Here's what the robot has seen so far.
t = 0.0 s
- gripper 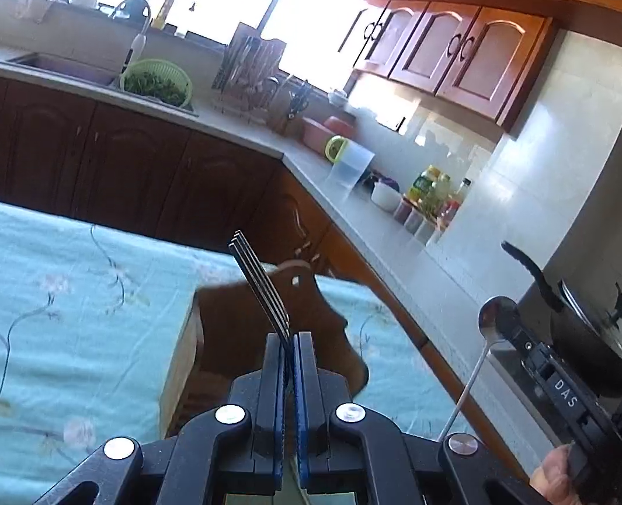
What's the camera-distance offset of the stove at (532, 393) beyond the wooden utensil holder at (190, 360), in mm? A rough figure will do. 349
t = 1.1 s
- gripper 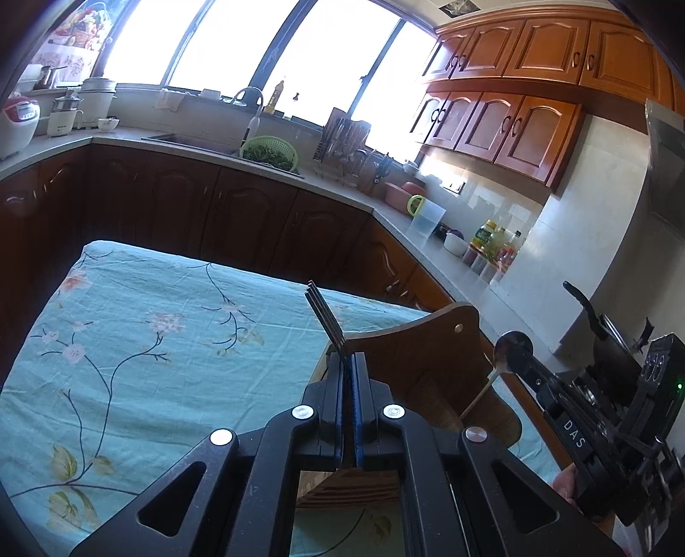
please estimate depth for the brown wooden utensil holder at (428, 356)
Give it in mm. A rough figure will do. 153
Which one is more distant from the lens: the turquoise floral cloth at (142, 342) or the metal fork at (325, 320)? turquoise floral cloth
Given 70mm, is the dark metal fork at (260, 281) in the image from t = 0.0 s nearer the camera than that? no
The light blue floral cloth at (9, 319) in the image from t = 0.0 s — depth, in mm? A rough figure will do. 269
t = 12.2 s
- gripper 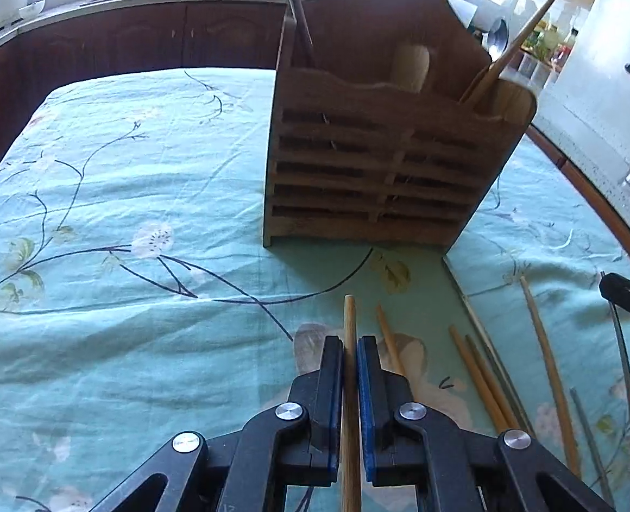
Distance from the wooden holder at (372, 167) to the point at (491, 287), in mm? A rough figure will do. 135
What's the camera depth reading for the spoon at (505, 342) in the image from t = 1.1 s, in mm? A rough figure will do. 183
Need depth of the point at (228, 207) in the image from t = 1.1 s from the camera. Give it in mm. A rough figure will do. 1006
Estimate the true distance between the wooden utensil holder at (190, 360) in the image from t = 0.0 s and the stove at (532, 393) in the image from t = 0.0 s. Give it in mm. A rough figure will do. 666
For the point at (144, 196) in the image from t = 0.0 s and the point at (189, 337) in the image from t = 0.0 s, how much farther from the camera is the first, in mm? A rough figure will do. 972
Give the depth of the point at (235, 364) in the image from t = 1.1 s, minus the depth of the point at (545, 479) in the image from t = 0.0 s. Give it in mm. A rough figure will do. 85
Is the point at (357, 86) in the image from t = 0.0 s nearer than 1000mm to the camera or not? no
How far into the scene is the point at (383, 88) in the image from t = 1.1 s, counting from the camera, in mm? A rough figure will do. 1443
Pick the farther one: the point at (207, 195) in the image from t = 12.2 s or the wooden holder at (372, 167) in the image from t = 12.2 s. point at (207, 195) in the image from t = 12.2 s
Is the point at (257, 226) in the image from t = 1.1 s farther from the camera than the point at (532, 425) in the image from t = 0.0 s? yes
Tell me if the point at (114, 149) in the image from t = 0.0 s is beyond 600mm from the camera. yes
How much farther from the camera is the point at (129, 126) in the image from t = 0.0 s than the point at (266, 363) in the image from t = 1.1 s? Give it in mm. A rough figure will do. 778
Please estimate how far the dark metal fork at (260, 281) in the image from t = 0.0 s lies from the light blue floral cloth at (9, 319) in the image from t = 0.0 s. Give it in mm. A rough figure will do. 334
